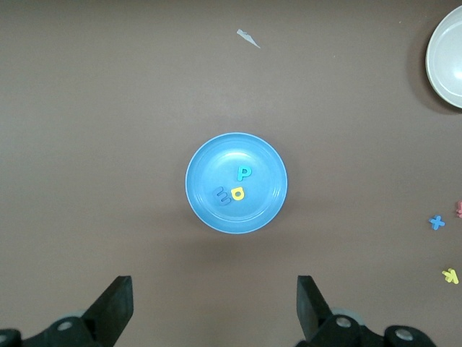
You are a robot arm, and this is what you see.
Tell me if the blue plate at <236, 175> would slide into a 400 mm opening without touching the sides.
Yes
